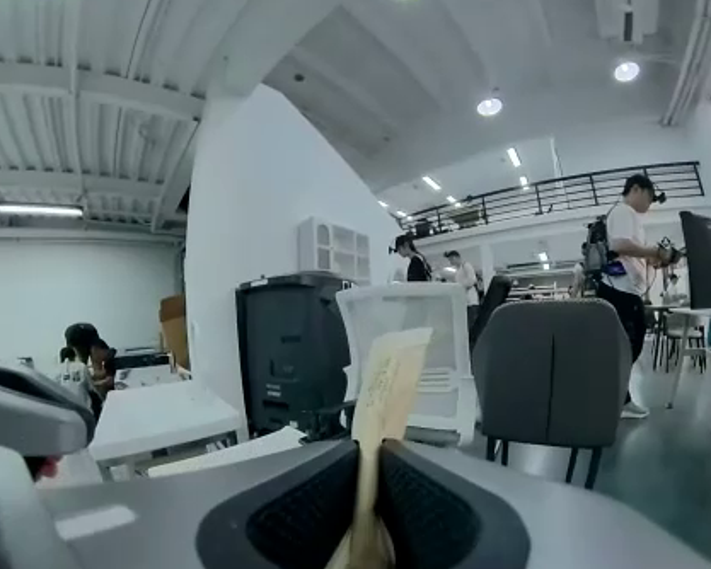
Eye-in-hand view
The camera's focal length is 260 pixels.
[INFO] distance camera to the spot at column 266, row 292 (feet): 4.4
[INFO] sensor-to-spot at column 297, row 394 distance (feet): 3.9
[INFO] the spot at column 369, row 193 depth from viewpoint (feet): 13.1
[INFO] the spot at column 290, row 312 camera distance (feet): 4.2
[INFO] closest between the spot at column 544, row 174 and the spot at column 149, row 210: spot at column 149, row 210
[INFO] the spot at column 215, row 147 distance from viewpoint (feet): 4.7
[INFO] Euclidean the spot at column 369, row 193–the spot at column 297, row 394 (feet): 11.4
